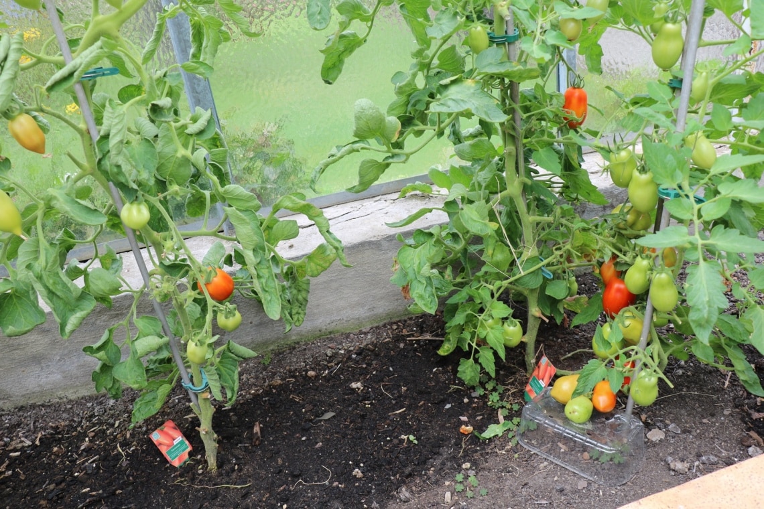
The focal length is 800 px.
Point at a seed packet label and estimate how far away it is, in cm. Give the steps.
Location: (171, 443)
Edge pixels: (159, 426), (184, 463)
Size in pixels = √((184 − 159)² + (463 − 426)²) = 45 px
Actual size ≈ 7.4 cm
Depth = focal length × actual size ÷ size in pixels = 800 × 7.4 ÷ 45 = 131.6 cm
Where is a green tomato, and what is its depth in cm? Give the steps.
Location: (667, 45)
Edge pixels: (662, 69), (673, 23)
Size in pixels = √((673 − 662)² + (69 − 23)²) = 47 px
Actual size ≈ 6.4 cm
Depth = focal length × actual size ÷ size in pixels = 800 × 6.4 ÷ 47 = 108.9 cm
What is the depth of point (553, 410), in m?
1.372
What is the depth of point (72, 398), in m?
1.563
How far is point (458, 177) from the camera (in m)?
1.389
